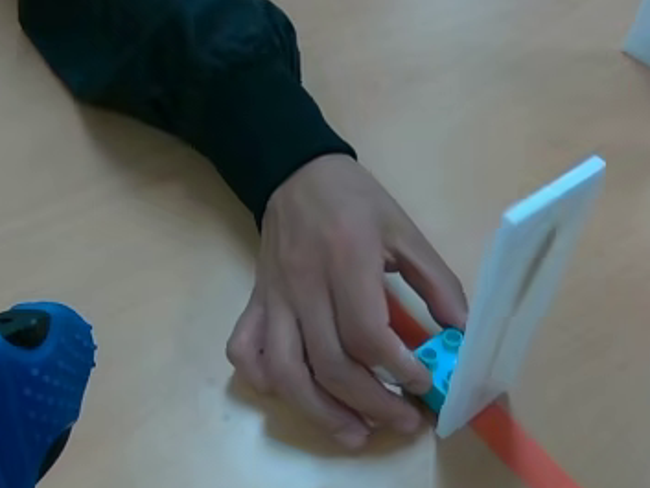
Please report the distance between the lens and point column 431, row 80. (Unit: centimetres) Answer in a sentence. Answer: The depth of point column 431, row 80 is 52 centimetres.
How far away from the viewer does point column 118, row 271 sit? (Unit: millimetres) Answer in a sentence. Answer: The distance from the camera to point column 118, row 271 is 388 millimetres.
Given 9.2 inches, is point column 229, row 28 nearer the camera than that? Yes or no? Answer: no
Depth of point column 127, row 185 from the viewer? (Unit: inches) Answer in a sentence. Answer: The distance between the lens and point column 127, row 185 is 17 inches.
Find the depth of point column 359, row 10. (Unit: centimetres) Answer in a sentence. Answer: Point column 359, row 10 lies at roughly 58 centimetres from the camera.
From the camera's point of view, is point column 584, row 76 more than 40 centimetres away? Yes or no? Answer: yes
